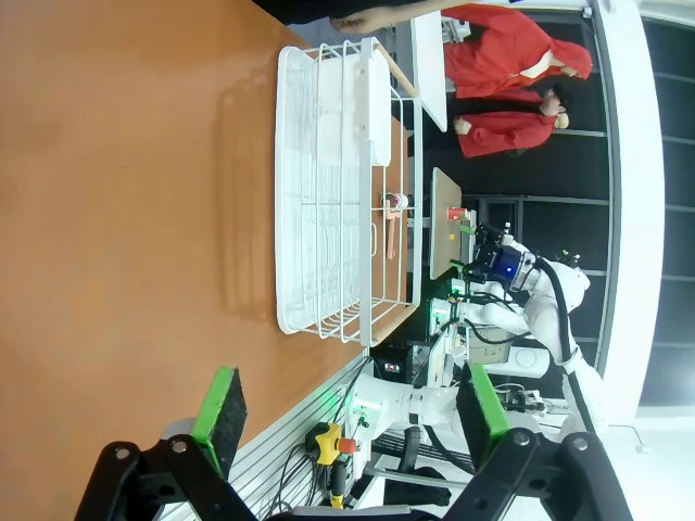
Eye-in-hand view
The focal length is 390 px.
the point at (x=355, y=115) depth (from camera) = 48.3 cm
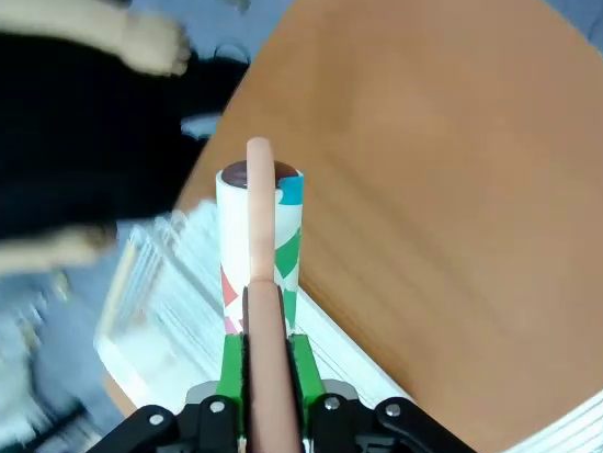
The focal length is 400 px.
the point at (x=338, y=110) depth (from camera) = 44.7 cm
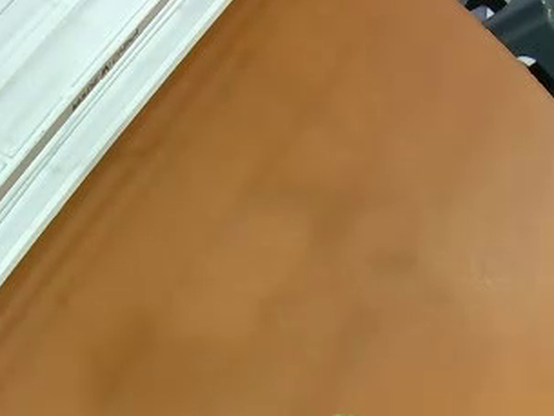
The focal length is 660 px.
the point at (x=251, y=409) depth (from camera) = 31.0 cm
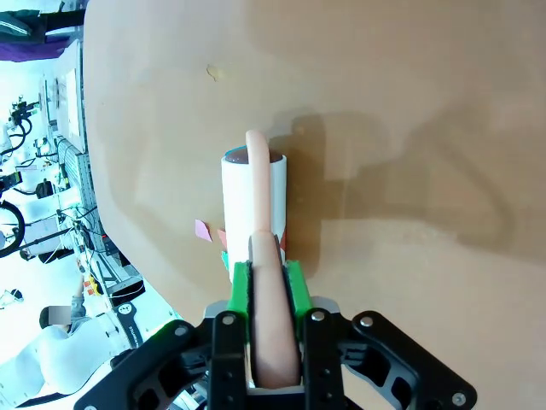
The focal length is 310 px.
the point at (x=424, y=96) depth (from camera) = 14.8 cm
